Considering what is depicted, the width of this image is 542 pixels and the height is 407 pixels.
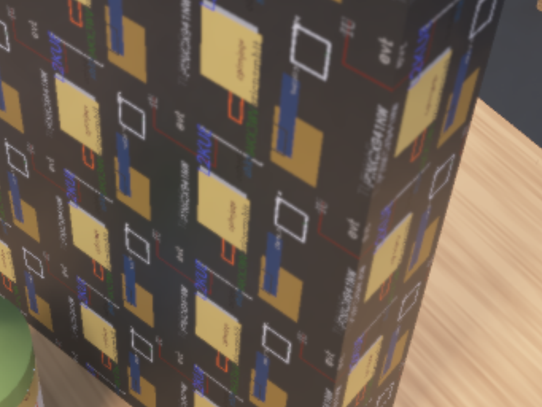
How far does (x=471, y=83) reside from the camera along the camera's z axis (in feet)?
0.942

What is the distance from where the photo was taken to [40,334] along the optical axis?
1.566 feet

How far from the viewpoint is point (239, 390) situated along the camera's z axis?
0.379m

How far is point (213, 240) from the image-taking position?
13.01 inches

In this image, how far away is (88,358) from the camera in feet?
1.498

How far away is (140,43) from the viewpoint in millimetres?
293
